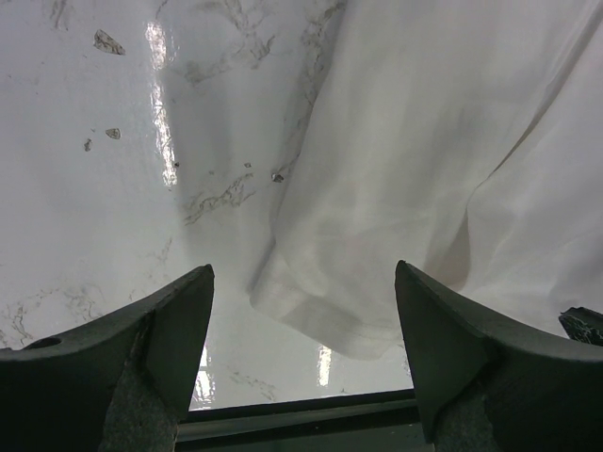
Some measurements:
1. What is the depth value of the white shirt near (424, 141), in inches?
Somewhere near 6.9 in.
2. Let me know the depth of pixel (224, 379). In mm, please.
Pixel (224, 379) sits about 231 mm away.
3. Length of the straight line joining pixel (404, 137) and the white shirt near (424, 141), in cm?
Roughly 1.0 cm.
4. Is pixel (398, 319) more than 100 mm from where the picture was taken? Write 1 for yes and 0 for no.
1
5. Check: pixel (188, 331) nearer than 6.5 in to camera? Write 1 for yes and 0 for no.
1
